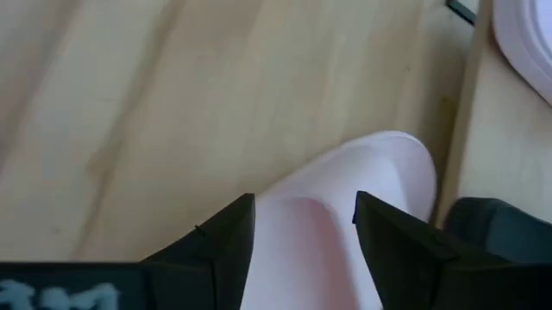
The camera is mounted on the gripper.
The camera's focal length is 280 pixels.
The shelved pink slide @ (309, 274) — how much sideways and how much up or down to line up?
Answer:
1.0cm to the right and 7.7cm down.
Which way should you move, and how far in each direction, so you point directly at the textured slide @ (522, 16)?
Answer:
16.2cm to the right and 7.9cm up to line up with the textured slide @ (522, 16).
How much does the wrist need to advance for the fingertips to be even with the shelved pink slide @ (309, 274)?
Answer:
Estimated 4.5cm.
the depth at the textured slide @ (522, 16)?
Answer:
19.5cm from the camera.
